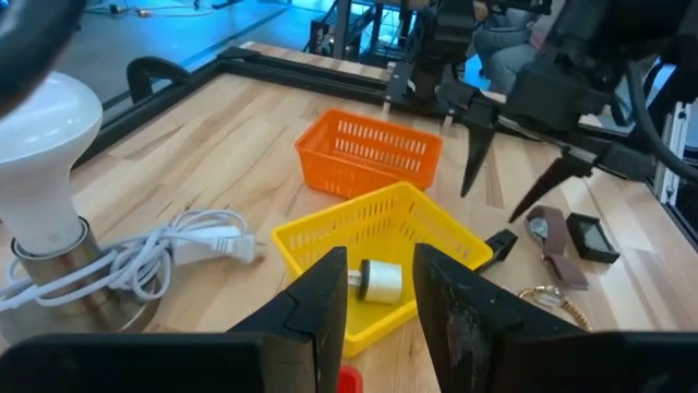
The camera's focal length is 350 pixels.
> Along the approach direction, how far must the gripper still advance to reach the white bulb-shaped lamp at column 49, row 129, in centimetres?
7.3
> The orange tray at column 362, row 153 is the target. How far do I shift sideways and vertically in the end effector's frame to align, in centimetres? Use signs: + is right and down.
+0.3, +4.8
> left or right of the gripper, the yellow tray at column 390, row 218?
right
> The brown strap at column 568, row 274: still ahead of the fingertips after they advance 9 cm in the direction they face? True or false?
True
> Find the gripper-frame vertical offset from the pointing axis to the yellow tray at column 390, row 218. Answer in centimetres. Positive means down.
+8.9
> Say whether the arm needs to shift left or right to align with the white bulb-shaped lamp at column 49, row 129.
left
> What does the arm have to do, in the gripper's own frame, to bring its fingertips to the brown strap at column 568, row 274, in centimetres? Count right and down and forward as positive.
+20.0, +12.9, +20.0
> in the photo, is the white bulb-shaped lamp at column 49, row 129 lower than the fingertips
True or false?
False
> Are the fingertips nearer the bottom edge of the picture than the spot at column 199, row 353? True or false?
False
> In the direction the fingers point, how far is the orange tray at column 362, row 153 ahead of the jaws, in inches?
14.6
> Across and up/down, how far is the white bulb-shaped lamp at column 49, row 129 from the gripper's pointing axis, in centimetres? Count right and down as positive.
-15.6, -3.0
